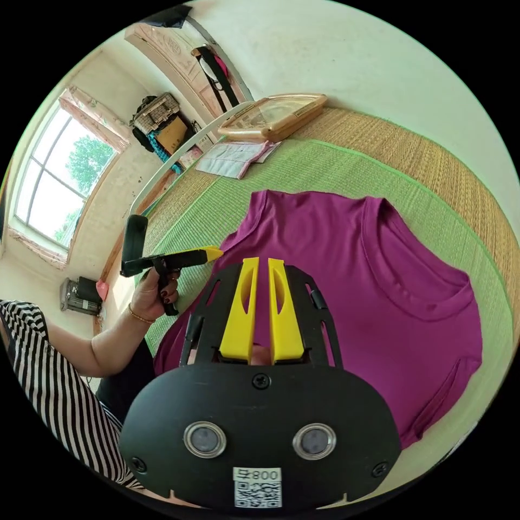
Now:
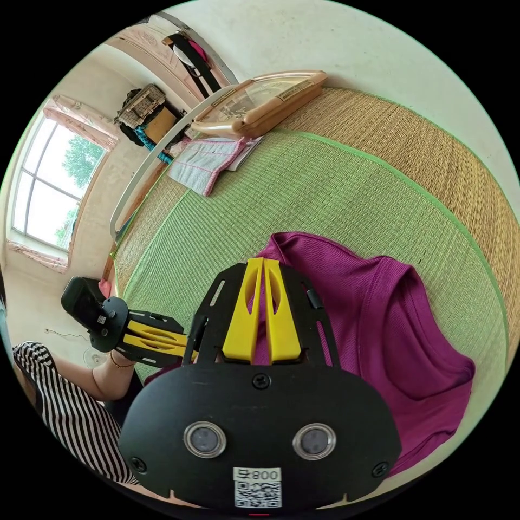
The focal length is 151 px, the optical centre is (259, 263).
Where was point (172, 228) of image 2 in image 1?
[206, 203]
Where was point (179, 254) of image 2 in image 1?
[215, 219]
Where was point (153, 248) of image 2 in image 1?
[184, 221]
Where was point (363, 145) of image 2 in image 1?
[351, 146]
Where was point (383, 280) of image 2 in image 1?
[370, 209]
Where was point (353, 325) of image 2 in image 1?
[358, 239]
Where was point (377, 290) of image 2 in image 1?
[368, 215]
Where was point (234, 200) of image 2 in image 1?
[264, 180]
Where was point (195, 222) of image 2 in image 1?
[230, 196]
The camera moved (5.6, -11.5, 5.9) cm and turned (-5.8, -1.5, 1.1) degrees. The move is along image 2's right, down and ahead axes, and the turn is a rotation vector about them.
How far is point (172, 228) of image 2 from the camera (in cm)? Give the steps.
Same point in image 1: (206, 203)
Lens distortion: too large to triangulate
Estimated depth ≈ 29.4 cm
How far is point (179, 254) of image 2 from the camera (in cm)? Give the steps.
Same point in image 1: (215, 219)
Lens distortion: too large to triangulate
Estimated depth ≈ 26.4 cm
